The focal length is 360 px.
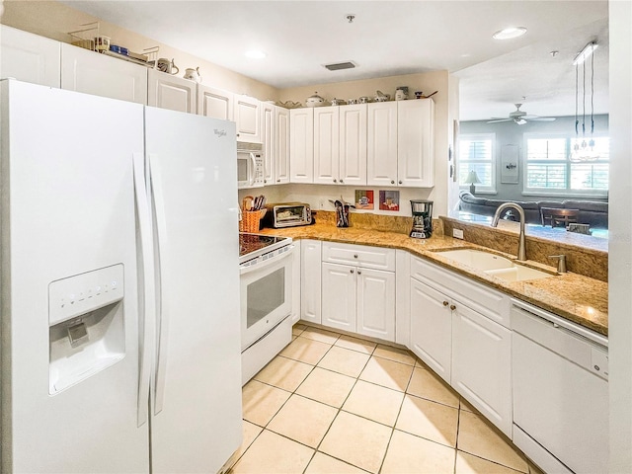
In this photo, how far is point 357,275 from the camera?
315 cm

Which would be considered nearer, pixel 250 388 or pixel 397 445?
pixel 397 445

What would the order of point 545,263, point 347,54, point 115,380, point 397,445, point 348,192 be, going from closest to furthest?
point 115,380 → point 397,445 → point 545,263 → point 347,54 → point 348,192

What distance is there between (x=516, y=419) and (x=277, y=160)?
2869 mm

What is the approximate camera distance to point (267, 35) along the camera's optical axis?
8.30 ft

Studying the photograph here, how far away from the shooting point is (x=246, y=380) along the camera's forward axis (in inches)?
99.0

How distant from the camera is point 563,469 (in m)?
1.60

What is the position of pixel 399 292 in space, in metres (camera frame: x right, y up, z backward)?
(0.68, -0.46, -2.98)

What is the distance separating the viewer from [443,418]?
2201 millimetres

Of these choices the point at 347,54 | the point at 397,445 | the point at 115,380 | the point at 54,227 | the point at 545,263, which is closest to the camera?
the point at 54,227

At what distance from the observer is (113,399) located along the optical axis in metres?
1.21

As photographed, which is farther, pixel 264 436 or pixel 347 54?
pixel 347 54

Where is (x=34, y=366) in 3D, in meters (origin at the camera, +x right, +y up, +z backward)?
(-0.76, -0.35, -0.98)

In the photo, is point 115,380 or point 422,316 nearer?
point 115,380

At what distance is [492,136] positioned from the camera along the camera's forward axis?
831 cm

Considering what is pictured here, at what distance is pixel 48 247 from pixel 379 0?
80.5 inches

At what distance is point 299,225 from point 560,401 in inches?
108

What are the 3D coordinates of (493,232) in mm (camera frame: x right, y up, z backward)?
(1363, 34, -2799)

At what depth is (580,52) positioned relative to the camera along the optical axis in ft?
10.8

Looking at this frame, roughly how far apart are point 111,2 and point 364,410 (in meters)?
2.83

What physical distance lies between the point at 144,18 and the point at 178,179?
1496 mm

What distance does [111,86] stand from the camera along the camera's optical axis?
201 cm

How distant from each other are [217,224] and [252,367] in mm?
1354
